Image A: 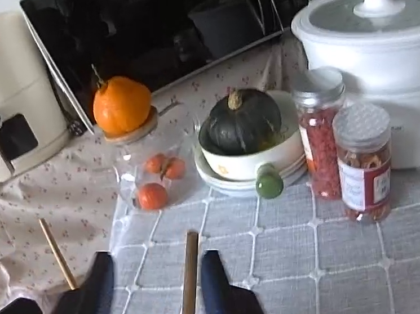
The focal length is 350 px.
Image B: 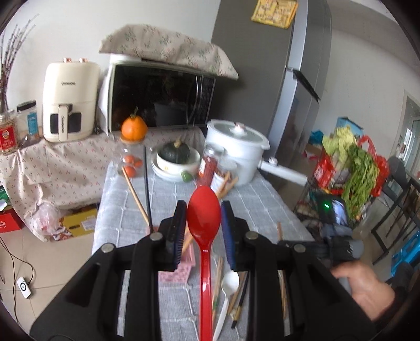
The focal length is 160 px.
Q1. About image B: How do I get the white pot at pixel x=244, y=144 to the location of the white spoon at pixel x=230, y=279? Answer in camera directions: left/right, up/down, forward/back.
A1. left: 0.070 m, down: 0.296 m, back: 0.220 m

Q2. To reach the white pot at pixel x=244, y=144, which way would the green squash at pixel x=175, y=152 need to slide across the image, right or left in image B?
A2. right

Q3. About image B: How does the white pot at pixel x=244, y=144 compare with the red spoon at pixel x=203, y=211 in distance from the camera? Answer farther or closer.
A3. farther

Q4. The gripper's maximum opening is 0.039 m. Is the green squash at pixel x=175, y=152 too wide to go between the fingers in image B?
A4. yes

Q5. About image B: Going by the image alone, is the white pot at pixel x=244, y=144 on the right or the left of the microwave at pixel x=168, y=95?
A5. right

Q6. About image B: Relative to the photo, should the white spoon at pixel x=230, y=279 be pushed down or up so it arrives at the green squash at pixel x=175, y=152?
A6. up

